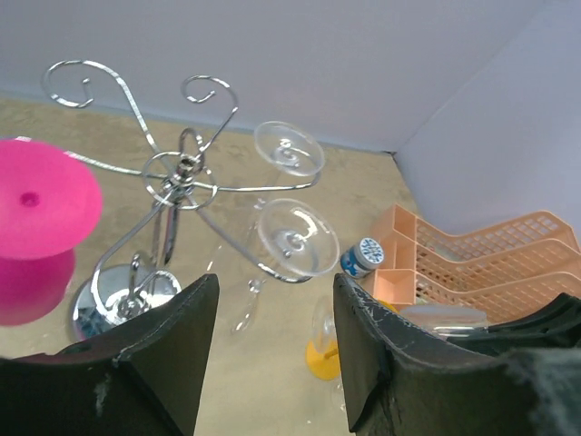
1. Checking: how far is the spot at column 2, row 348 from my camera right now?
The camera is 417 millimeters from the spot at column 2, row 348.
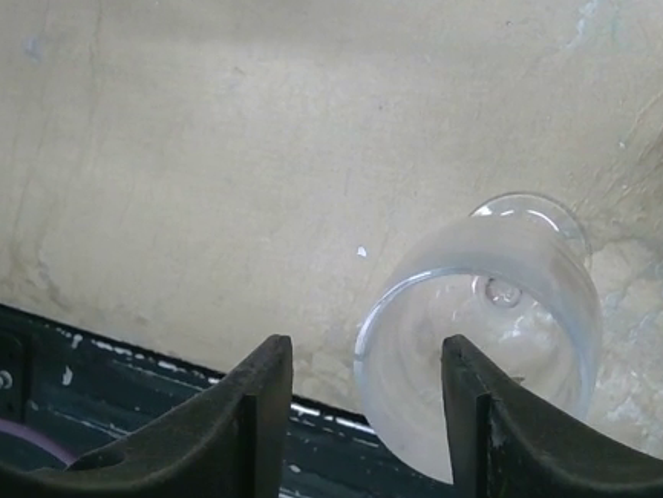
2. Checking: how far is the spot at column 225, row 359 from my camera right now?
The camera is 383 millimeters from the spot at column 225, row 359.
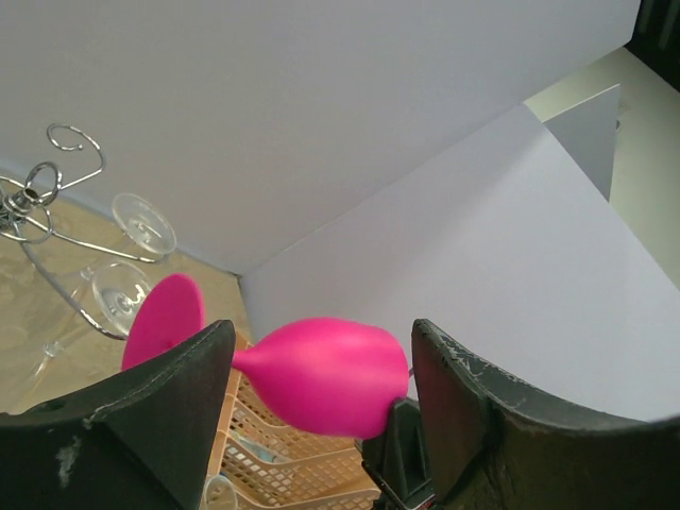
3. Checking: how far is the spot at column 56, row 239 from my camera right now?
The camera is 715 millimeters from the spot at column 56, row 239.
